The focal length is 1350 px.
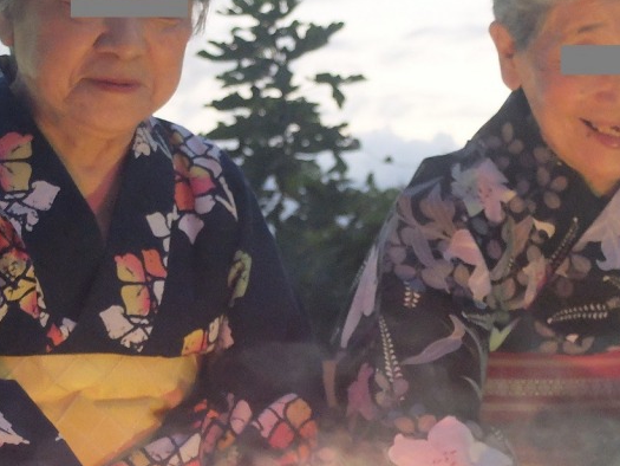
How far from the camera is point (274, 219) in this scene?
14.1ft

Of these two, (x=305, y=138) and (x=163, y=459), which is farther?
(x=305, y=138)

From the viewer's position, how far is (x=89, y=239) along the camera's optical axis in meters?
2.32

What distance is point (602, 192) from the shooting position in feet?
8.65

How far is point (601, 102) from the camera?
2506mm

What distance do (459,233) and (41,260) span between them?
763 millimetres

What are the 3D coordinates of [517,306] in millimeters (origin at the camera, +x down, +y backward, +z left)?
(142, -2575, -399)

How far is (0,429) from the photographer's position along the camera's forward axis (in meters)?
2.07

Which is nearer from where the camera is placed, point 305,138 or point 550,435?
point 550,435

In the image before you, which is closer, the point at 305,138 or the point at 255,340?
the point at 255,340

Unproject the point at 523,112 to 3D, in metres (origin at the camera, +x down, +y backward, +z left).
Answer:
(-0.24, -2.65, -0.42)

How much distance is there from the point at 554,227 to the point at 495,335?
0.24m

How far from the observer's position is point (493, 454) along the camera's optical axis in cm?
229

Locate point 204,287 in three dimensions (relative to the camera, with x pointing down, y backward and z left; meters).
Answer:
(0.10, -2.45, 0.19)

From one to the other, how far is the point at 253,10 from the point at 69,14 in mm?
1813

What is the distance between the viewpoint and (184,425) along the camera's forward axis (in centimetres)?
239

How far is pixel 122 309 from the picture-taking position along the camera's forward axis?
2.33 m

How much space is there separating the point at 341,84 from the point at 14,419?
2148 mm

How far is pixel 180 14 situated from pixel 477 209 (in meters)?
0.67

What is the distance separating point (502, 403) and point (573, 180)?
454 millimetres

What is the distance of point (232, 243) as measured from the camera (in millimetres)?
2514
